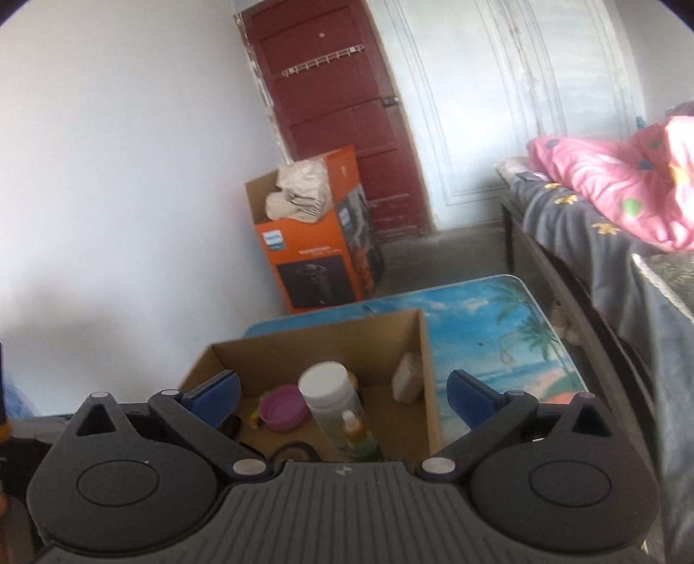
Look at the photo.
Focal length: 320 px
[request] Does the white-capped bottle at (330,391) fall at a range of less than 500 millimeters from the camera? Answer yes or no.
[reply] Yes
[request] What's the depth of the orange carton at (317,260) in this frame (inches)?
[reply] The orange carton at (317,260) sits about 57 inches away.
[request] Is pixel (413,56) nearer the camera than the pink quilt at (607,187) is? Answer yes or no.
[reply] No
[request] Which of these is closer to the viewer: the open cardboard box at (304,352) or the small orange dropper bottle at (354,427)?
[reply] The small orange dropper bottle is the nearer one.
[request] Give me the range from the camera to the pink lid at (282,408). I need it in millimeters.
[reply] Roughly 427 millimeters from the viewpoint.
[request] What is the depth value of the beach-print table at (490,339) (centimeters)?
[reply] Close to 44 centimeters.
